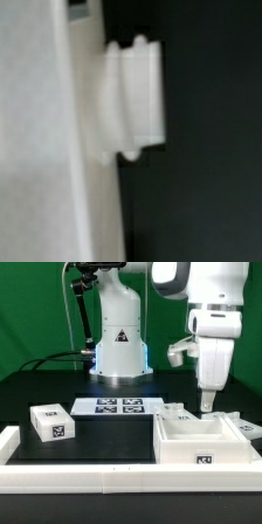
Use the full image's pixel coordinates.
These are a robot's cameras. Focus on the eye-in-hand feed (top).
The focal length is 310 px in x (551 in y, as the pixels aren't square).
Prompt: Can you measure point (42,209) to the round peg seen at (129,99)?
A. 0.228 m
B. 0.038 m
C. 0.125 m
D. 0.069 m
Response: D

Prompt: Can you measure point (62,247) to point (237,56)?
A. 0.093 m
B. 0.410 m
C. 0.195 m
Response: A

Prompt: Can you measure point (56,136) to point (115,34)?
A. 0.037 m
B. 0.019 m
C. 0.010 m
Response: A

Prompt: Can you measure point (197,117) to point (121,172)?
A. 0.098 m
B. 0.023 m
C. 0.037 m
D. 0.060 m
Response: C

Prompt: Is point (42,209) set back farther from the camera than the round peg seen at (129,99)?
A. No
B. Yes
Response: B

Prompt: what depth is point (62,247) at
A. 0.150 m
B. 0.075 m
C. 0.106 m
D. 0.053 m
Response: A

